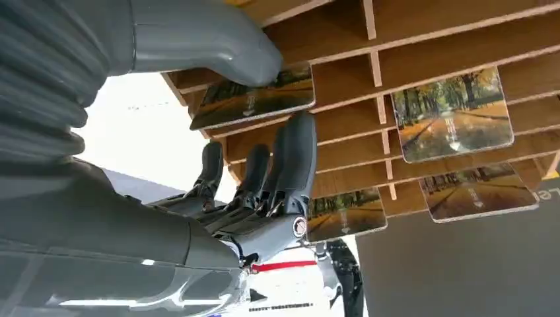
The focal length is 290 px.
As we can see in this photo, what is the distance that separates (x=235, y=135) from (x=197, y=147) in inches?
9.48

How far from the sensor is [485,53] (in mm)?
138

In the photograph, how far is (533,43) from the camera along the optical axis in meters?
0.13

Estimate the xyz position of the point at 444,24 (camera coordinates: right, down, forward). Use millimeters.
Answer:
(72, -59, 123)

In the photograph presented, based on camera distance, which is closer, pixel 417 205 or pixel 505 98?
pixel 505 98

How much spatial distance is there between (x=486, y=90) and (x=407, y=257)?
20.7 cm

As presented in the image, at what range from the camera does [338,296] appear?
6.032ft

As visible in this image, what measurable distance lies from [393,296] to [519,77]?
8.88 inches

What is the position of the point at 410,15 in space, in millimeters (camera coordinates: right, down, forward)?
(60, -67, 131)

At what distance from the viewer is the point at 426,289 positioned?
0.910 ft

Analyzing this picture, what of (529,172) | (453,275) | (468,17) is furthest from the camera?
(453,275)

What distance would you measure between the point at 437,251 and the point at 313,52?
258 mm

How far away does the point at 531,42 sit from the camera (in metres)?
0.13

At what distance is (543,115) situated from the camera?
163 mm

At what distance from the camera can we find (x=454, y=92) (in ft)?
0.50

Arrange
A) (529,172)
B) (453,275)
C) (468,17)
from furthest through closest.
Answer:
(453,275), (529,172), (468,17)

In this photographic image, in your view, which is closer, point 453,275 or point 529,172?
point 529,172

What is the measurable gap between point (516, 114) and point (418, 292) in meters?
0.19

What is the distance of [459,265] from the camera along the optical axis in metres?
0.28

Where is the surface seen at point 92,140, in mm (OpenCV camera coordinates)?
(-227, -24, 342)

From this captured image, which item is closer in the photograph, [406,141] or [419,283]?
[406,141]

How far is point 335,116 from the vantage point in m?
0.18

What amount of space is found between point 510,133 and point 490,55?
0.04 metres
